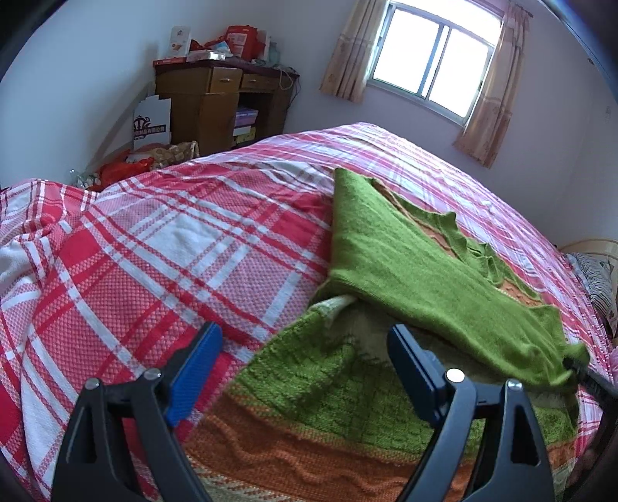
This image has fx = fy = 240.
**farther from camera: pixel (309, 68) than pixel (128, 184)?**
yes

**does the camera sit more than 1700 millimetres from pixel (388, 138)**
no

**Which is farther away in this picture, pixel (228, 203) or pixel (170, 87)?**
pixel (170, 87)

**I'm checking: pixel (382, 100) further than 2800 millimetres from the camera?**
no

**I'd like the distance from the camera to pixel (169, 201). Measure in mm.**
176 millimetres

